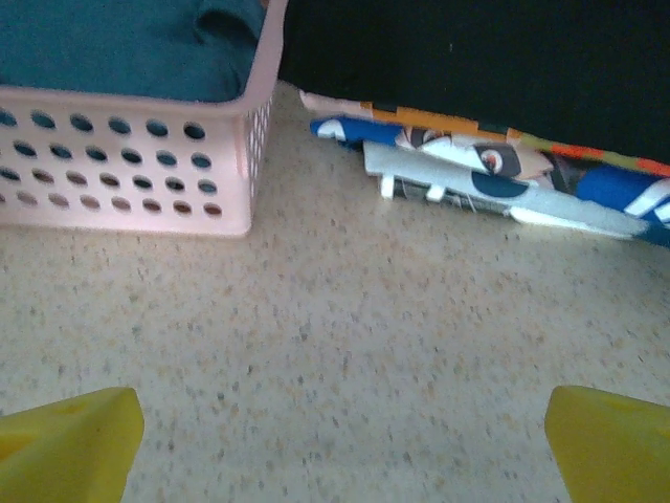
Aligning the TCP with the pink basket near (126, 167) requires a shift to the left.
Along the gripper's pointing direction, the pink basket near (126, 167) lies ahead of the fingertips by 0.105 metres.
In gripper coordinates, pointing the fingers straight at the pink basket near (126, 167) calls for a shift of 0.092 metres left and 0.029 metres up.
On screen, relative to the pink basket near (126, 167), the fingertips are lower.
